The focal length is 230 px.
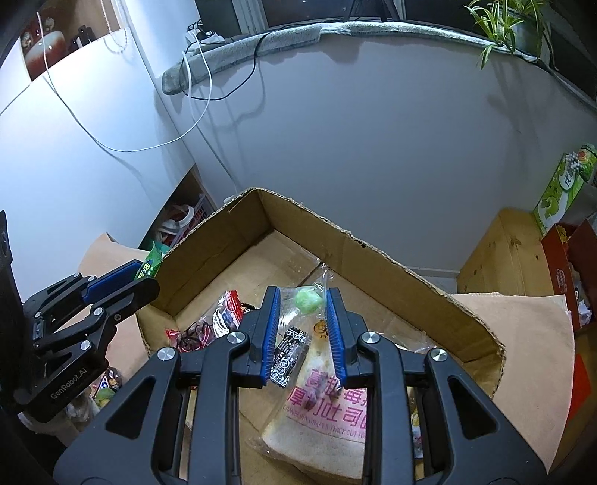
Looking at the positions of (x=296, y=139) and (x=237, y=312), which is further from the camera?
(x=296, y=139)

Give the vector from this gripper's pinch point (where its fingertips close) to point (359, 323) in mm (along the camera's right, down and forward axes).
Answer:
(24, 1, -39)

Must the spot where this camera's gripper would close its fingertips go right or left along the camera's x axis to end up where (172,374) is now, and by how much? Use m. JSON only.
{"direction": "left", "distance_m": 0.042}

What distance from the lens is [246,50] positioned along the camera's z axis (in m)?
0.35

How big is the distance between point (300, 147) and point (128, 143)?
44.6cm

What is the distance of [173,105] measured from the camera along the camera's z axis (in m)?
0.50

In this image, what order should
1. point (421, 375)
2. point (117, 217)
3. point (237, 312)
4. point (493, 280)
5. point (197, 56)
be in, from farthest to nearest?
point (493, 280)
point (117, 217)
point (197, 56)
point (237, 312)
point (421, 375)

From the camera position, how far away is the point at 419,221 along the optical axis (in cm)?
63.5

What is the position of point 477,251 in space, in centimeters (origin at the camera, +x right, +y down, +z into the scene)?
(63.1, 5.6, 63.8)

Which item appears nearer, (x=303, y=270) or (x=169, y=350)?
(x=169, y=350)

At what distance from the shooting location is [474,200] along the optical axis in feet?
1.67

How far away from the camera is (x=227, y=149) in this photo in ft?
1.98

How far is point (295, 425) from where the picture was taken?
0.11 metres

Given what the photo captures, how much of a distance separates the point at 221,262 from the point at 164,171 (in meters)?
0.50

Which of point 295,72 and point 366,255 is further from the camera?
point 295,72

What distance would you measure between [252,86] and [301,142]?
0.18m

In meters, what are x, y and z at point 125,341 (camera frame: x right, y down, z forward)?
(-0.223, 0.135, 0.205)

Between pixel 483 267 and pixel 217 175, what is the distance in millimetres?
934

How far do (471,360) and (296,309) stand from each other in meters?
0.15

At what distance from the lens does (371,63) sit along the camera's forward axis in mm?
333

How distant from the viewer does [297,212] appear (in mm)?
197

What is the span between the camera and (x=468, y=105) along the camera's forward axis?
0.32 meters

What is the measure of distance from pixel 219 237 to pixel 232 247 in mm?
21

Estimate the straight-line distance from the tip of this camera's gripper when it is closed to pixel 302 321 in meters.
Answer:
0.07

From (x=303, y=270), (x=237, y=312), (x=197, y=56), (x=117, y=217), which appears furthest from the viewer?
(x=117, y=217)

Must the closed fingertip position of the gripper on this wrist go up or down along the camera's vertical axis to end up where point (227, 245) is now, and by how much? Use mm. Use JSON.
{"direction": "up", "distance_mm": 26}

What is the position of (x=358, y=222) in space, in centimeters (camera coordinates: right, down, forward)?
(18.2, -4.1, 71.2)
